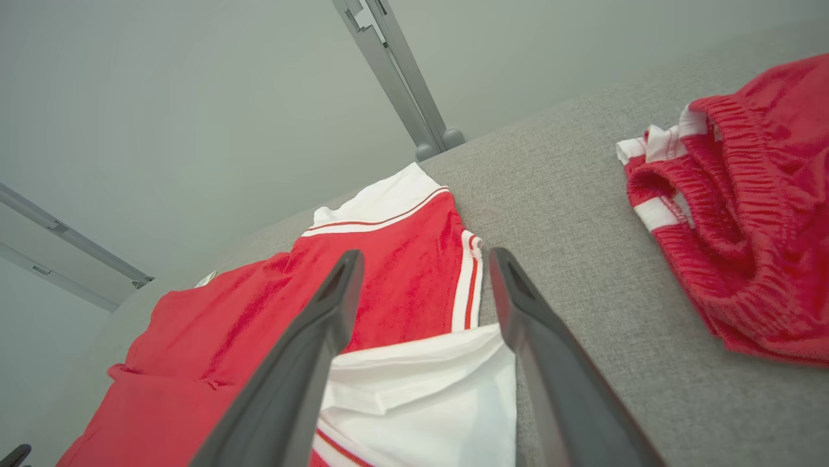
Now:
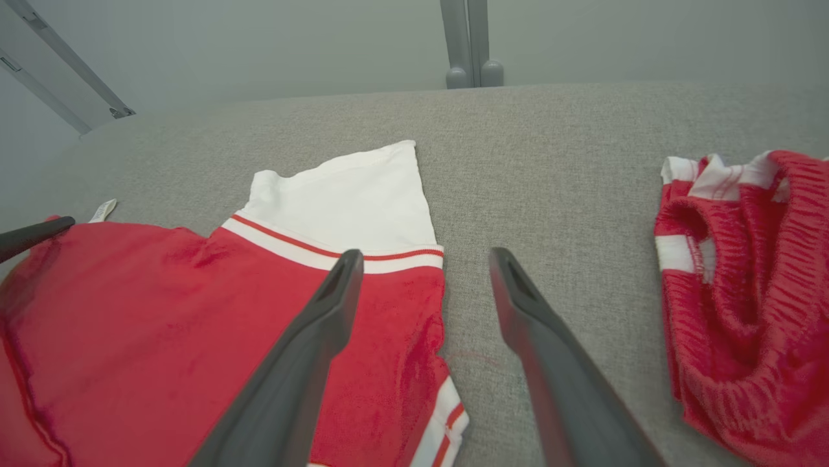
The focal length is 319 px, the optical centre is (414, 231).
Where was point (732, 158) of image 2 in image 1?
[672, 123]
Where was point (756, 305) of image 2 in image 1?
[737, 224]
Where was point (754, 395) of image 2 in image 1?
[765, 294]
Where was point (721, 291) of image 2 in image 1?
[705, 227]
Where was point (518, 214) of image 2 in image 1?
[512, 234]
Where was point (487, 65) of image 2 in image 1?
[446, 133]
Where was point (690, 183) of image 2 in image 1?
[644, 155]
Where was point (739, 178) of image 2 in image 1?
[678, 134]
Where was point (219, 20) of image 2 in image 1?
[216, 175]
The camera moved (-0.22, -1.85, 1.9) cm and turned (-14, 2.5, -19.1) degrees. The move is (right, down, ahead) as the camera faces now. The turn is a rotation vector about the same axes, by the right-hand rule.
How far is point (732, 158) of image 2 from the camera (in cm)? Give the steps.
In image 1: (672, 123)
Lens distortion: too large to triangulate
Depth ≈ 18.6 cm
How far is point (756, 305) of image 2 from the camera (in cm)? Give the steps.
In image 1: (737, 224)
Lens distortion: too large to triangulate
Depth ≈ 11.3 cm
